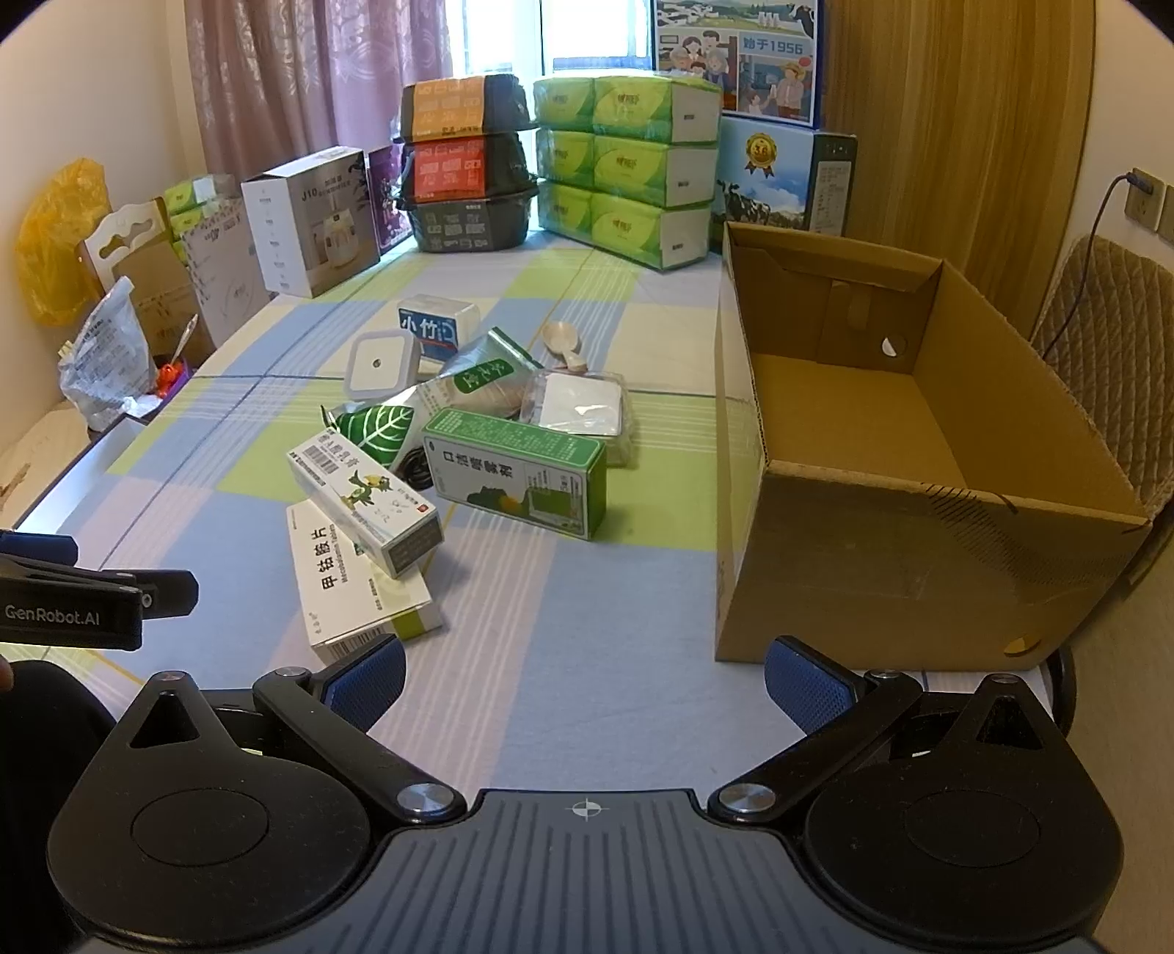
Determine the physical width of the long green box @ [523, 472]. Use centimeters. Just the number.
6.1

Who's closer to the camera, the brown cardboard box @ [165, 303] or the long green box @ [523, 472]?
long green box

